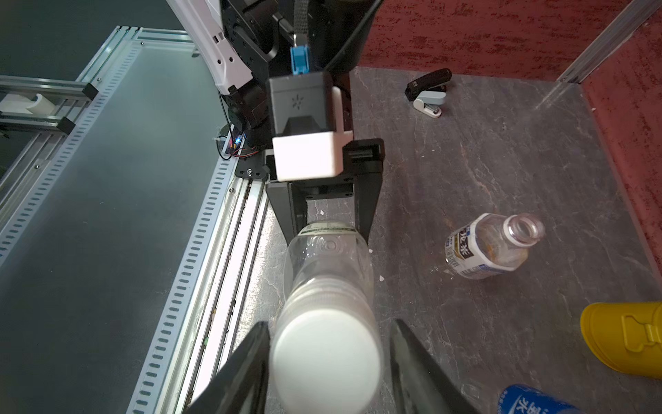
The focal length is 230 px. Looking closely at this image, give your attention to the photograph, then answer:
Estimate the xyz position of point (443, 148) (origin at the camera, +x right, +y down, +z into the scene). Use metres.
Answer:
(0.259, -0.112, 0.516)

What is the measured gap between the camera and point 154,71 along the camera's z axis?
632 mm

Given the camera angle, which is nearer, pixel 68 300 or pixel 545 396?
pixel 545 396

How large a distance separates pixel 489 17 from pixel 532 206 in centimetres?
41.7

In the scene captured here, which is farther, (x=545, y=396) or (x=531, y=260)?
(x=531, y=260)

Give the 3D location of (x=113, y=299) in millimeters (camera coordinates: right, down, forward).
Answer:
(-375, 158, 407)

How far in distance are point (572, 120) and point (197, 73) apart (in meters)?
0.938

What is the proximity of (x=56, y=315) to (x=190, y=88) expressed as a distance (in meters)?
0.516

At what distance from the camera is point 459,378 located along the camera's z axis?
353mm

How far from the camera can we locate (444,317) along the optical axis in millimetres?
385

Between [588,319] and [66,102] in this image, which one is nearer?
[588,319]

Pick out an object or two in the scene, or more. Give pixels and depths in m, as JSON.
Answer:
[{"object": "stapler", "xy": [429, 101], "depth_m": 0.531}, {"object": "white-labelled bottle", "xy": [486, 250], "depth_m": 0.255}, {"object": "wide white cap", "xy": [326, 358], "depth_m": 0.072}]

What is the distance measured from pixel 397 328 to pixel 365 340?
0.88 inches

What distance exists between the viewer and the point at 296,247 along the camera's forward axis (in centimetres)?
16.2

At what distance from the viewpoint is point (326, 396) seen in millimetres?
73

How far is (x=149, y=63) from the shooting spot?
0.646 metres

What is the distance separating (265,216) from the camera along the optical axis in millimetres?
466

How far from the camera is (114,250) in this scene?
1.444 ft
